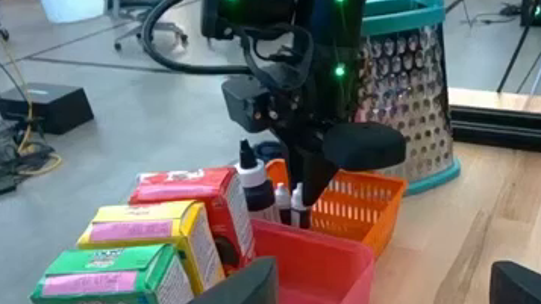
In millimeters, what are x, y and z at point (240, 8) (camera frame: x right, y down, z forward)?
(-21, -106, 380)

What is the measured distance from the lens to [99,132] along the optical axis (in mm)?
3120

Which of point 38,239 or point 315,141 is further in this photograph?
point 38,239

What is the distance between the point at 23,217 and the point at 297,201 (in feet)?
7.380

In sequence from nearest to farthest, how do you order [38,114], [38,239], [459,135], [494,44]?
[459,135] < [38,239] < [38,114] < [494,44]

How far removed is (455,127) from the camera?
0.615 m

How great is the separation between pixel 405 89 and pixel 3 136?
3174 millimetres

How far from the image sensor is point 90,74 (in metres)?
4.140

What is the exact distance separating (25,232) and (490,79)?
258.9cm

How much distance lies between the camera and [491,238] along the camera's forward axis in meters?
0.437

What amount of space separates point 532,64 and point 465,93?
2706 mm

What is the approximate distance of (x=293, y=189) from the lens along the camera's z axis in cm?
48.3

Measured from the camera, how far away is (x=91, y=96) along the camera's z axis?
3.710 meters

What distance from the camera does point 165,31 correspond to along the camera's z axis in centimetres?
449.0

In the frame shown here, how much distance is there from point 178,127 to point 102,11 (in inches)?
114.77

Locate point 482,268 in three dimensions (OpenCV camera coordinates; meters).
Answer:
(0.186, 0.102, 0.405)

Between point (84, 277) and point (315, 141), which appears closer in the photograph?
point (84, 277)

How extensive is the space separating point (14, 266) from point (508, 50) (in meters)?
3.133

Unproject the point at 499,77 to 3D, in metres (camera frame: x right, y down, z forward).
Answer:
(1.394, -0.458, 2.870)

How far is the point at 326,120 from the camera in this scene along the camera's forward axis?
420mm

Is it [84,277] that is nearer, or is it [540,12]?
[84,277]

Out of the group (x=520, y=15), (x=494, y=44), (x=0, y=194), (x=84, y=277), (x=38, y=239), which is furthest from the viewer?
(x=520, y=15)

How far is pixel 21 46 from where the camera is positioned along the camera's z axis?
16.441ft
